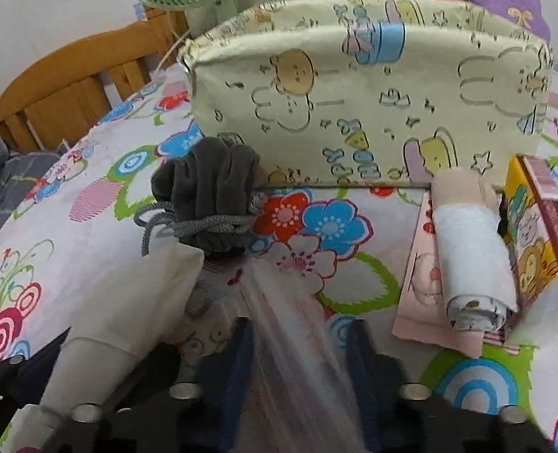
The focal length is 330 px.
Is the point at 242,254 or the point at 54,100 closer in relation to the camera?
the point at 242,254

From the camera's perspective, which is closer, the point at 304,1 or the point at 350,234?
the point at 350,234

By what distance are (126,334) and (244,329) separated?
0.142 feet

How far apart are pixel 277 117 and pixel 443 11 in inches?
7.59

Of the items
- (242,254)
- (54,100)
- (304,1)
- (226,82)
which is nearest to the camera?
(226,82)

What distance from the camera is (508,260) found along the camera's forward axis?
113mm

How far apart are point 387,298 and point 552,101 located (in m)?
0.33

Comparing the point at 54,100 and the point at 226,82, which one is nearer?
the point at 226,82

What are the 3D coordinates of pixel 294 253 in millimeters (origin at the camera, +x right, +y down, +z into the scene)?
(8, 14, 169)

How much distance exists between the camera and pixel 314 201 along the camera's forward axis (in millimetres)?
194

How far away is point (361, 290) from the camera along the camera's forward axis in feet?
0.48

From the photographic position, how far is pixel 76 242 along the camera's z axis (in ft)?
0.71

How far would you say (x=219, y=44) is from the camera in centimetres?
14.1

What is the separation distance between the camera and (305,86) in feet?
0.49

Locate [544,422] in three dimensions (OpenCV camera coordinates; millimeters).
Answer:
(102, 75, 80)

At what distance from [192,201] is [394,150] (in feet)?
0.35

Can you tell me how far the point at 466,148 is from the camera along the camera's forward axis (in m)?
0.15

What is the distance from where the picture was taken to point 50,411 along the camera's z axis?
0.07 meters

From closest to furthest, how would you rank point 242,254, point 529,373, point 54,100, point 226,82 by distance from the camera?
point 529,373 → point 226,82 → point 242,254 → point 54,100

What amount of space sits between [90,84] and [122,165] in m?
0.63

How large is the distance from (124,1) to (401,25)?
730mm

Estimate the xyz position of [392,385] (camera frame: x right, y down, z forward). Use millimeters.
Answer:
(30, 43, 78)

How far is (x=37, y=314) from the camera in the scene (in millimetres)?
174
